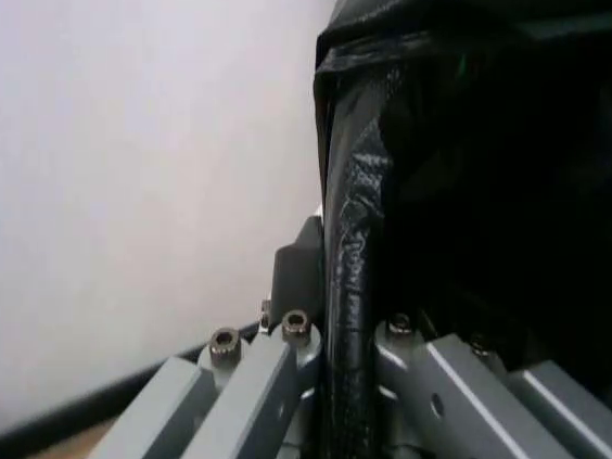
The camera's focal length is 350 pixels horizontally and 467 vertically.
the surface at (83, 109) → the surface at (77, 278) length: 162 mm
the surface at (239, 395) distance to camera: 71 mm
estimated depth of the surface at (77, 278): 408 mm
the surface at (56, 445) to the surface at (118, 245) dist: 259 mm
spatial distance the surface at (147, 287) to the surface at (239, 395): 423 mm
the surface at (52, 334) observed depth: 431 mm
